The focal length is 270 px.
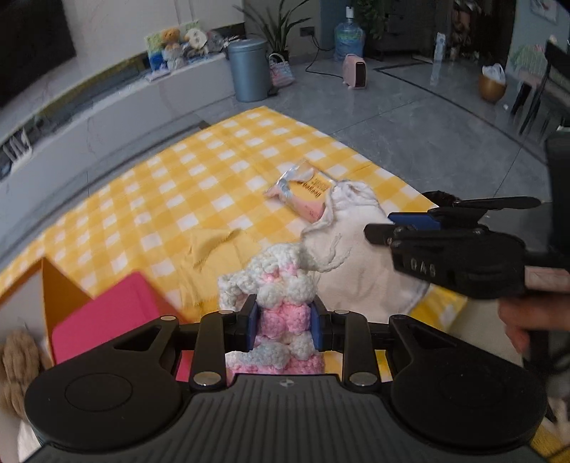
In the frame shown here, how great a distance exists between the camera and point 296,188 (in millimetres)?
349

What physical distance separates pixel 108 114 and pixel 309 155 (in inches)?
56.03

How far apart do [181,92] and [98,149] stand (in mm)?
620

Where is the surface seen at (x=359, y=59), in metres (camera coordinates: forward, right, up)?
(1.460, 0.500, 1.229)

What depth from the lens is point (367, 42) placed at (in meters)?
2.08

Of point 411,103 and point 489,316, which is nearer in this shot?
point 489,316

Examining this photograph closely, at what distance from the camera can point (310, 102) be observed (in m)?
1.48

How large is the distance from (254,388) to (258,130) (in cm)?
53.2

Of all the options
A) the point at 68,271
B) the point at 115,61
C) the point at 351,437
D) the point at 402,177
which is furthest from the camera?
the point at 115,61

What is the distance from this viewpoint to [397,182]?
0.40m

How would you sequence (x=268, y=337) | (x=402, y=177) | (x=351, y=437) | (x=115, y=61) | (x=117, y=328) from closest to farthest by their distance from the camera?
(x=351, y=437) < (x=268, y=337) < (x=117, y=328) < (x=402, y=177) < (x=115, y=61)

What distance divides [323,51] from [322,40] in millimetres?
127

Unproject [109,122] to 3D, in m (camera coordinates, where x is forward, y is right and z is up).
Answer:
(1.207, -1.047, 0.696)

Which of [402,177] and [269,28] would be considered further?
[269,28]

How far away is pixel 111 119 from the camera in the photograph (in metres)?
1.21

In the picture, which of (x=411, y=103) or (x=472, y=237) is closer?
(x=472, y=237)

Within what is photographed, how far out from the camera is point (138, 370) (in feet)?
0.19

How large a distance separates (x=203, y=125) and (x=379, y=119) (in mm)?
1007

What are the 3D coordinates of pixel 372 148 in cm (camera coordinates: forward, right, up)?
(115.7, 40.2, 43.1)

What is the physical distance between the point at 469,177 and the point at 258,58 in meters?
1.33

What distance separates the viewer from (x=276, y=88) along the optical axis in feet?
5.35

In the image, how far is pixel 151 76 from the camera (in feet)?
4.28

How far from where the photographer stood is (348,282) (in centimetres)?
21.8
